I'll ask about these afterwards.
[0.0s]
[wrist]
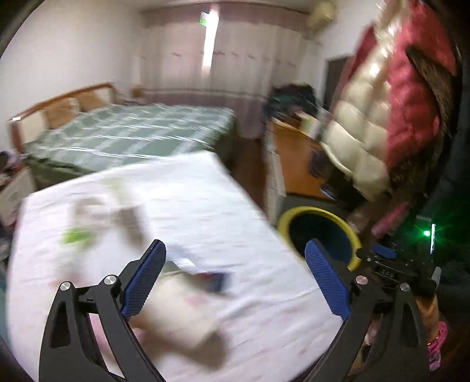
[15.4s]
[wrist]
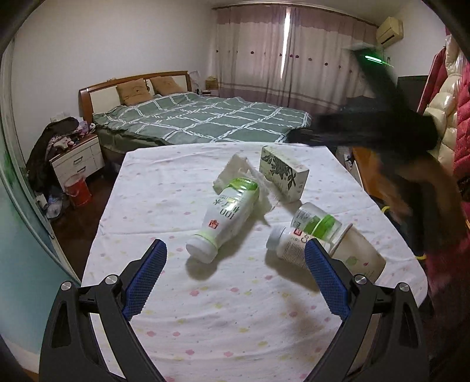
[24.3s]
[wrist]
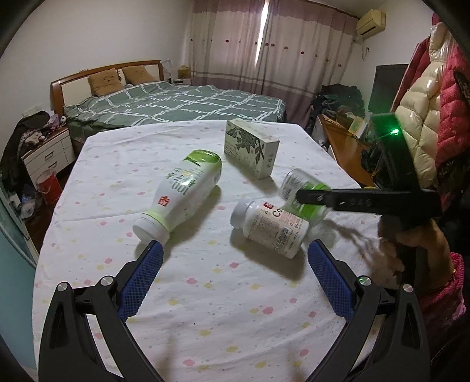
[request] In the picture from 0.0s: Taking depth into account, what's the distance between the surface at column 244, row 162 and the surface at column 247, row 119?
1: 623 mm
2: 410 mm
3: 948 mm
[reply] 3: 948 mm
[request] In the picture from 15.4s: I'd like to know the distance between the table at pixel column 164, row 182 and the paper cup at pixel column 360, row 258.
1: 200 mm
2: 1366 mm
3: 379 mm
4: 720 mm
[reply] 3: 379 mm
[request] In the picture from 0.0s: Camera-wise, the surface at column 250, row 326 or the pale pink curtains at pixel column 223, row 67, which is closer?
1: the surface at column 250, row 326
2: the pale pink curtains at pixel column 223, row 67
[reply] 1: the surface at column 250, row 326
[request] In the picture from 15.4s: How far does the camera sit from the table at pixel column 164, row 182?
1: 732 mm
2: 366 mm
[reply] 2: 366 mm
